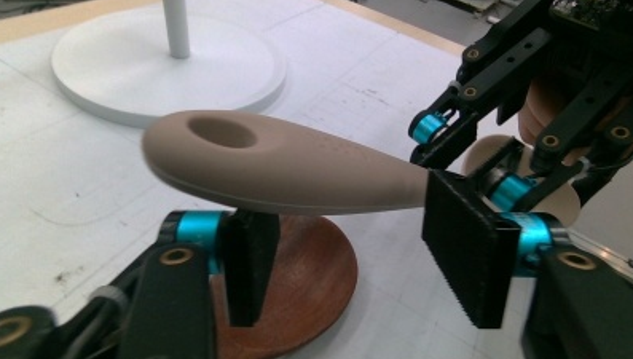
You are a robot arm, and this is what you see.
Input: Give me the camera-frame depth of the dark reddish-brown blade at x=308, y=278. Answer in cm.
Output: 19.9 cm
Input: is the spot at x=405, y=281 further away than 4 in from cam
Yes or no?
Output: yes
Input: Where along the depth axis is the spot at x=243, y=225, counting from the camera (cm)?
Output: 7.8 cm
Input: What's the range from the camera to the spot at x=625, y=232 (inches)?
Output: 50.8 in
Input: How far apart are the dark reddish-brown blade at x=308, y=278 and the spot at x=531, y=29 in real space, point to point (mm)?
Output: 172 mm
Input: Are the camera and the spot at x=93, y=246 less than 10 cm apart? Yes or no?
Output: no
